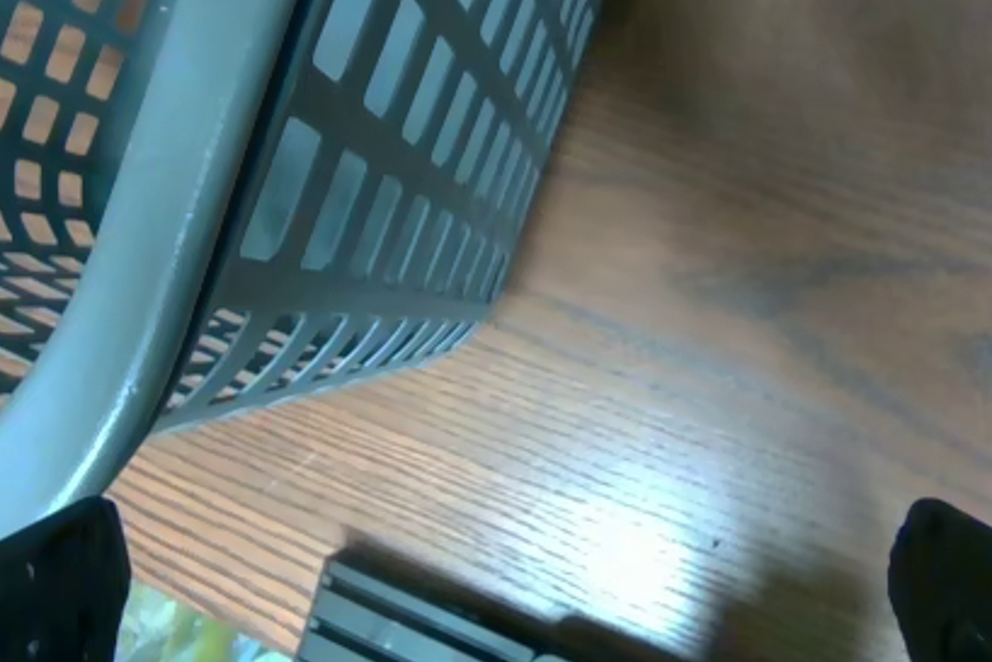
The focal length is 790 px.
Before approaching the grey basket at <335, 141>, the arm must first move three centimetres to the left and three centimetres up.
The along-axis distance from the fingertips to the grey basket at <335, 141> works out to eight centimetres.
